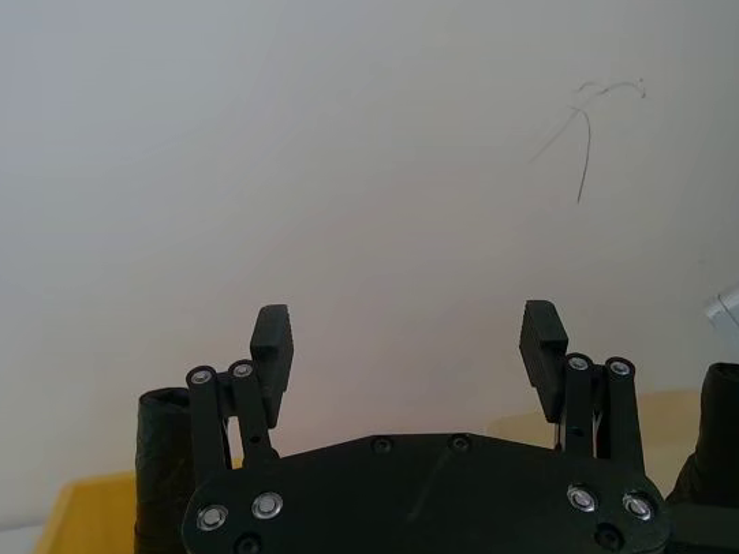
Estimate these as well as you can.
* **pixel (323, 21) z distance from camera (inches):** 19.7
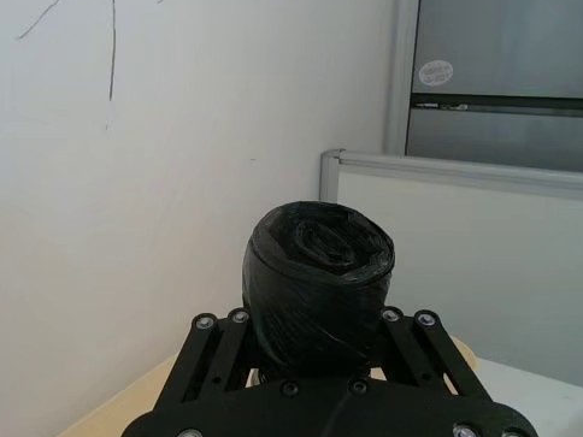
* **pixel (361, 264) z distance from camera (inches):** 5.8
